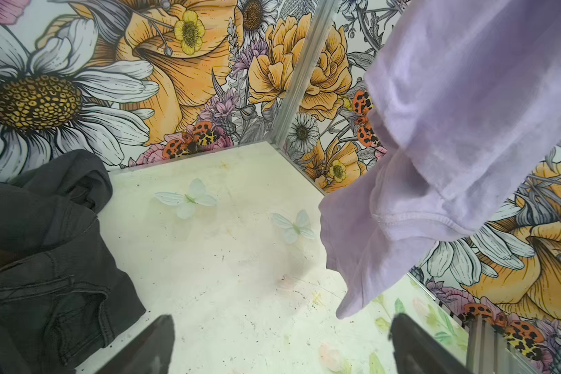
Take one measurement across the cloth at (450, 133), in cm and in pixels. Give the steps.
True size ≈ 12.3 cm
Edges: (372, 64), (513, 190)
Size in pixels = √((513 - 372)² + (190 - 64)²) = 189 px
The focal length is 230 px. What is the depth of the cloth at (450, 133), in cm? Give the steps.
Depth = focal length · true size / size in pixels = 230 · 12.3 / 189 = 15.0 cm
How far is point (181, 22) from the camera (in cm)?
40.0
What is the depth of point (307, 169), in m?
0.793
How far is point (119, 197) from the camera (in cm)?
42.9
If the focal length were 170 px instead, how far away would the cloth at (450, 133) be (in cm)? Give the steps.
Depth = focal length · true size / size in pixels = 170 · 12.3 / 189 = 11.1 cm
